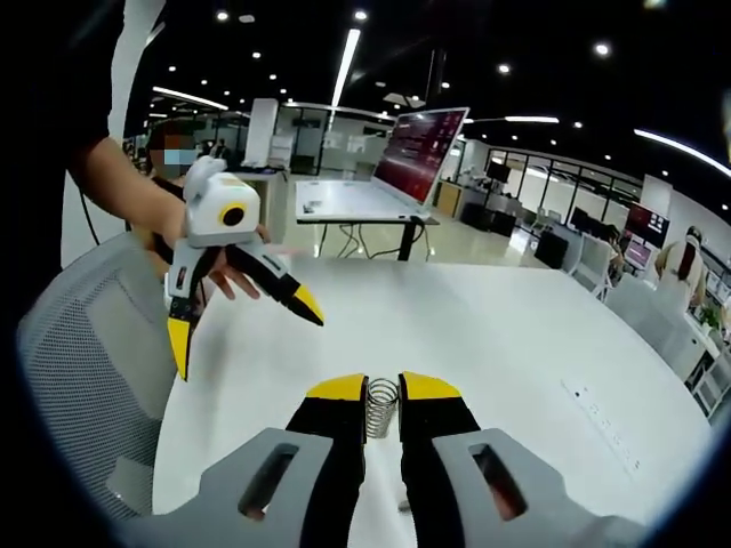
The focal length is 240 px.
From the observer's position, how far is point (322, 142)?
5.188 metres

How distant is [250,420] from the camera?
0.195 m

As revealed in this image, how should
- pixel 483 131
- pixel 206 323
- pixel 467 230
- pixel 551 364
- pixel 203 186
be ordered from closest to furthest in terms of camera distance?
pixel 203 186
pixel 206 323
pixel 551 364
pixel 467 230
pixel 483 131

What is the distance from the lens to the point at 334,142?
522.0cm

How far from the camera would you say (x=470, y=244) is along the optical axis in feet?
12.101

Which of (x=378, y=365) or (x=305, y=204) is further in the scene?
(x=305, y=204)

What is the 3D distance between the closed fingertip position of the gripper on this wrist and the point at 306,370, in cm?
18.8

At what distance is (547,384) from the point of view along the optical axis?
0.292 metres

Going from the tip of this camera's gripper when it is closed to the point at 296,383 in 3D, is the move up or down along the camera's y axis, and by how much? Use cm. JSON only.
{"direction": "down", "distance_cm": 7.4}

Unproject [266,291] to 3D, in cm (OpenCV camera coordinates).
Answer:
(-12.0, 2.4, 25.0)

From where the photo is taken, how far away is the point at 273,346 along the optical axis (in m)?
0.300

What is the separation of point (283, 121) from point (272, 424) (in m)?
6.329

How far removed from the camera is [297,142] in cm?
508.6

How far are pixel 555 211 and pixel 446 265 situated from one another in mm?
5810

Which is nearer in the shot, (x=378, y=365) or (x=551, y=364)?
(x=378, y=365)

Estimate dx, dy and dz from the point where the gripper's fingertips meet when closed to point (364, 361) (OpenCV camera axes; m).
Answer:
(-0.018, 0.062, 0.186)

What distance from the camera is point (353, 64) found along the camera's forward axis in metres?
3.363

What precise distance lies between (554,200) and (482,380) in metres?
6.228

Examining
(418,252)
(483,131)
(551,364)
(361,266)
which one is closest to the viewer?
(551,364)

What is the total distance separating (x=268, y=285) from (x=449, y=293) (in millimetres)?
393

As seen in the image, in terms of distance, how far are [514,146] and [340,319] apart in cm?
670.4

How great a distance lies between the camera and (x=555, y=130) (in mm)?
3629

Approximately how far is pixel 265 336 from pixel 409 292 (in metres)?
0.296

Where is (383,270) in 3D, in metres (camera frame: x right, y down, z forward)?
(0.018, 0.000, 0.570)

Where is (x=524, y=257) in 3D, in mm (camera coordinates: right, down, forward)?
(2664, -220, 3744)

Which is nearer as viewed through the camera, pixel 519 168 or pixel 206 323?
pixel 206 323

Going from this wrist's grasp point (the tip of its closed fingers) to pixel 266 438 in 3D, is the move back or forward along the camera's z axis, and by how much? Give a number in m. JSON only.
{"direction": "back", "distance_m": 0.073}
